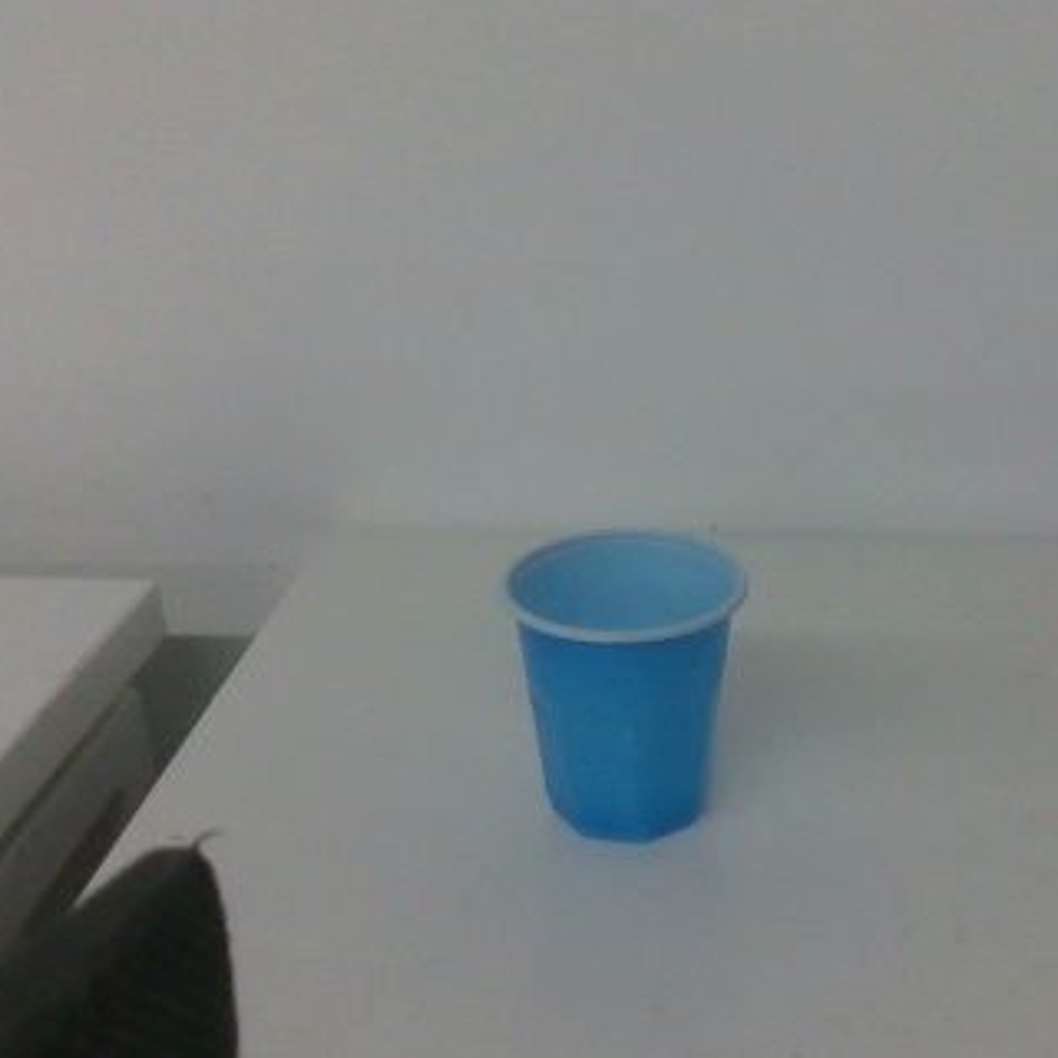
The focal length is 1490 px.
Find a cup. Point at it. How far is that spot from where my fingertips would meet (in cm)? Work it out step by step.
Where the fingertips would meet: pixel (701, 926), depth ≈ 11.9 cm
Cup: pixel (626, 593), depth ≈ 45.7 cm
Ahead = object depth - fingertip depth = 45.7 - 11.9 = 33.8 cm
Right of the fingertips ≈ -1.2 cm
Down from the fingertips ≈ -2.0 cm
Total distance = √(ahead² + right² + down²) = √(33.8² + (-1.2)² + (-2.0)²) = 33.9 cm
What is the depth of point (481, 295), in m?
0.617
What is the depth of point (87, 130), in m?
0.599
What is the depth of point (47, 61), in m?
0.587
